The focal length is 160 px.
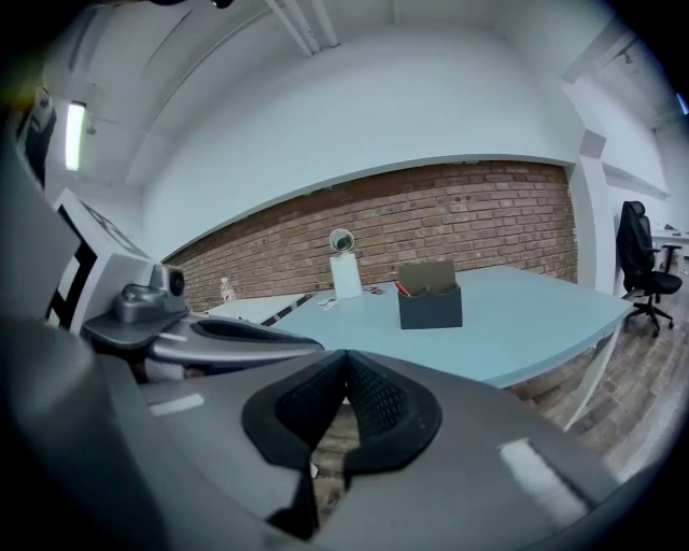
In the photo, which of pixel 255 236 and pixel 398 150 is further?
pixel 255 236

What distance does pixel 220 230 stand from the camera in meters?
1.242

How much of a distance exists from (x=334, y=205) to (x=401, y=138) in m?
0.546

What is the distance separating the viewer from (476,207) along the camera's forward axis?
0.770m

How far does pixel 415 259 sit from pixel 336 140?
0.830 m

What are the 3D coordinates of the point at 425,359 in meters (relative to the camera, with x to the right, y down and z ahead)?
(0.151, 0.167, 0.271)

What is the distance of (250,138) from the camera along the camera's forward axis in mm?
885

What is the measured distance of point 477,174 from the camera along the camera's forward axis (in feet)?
2.407

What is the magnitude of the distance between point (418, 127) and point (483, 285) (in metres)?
0.872

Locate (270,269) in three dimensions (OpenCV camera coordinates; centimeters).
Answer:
(-56.8, -2.2, 115.3)

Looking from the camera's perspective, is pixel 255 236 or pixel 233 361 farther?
pixel 255 236

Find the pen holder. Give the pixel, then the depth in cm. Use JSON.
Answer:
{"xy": [429, 296], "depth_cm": 36.9}

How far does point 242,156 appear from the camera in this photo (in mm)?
922

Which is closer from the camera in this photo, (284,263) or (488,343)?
(488,343)

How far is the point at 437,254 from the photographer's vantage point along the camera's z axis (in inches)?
34.25

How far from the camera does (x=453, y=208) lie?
80.8 cm

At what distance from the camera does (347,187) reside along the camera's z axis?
0.936m

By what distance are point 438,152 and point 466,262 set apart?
24.92 inches
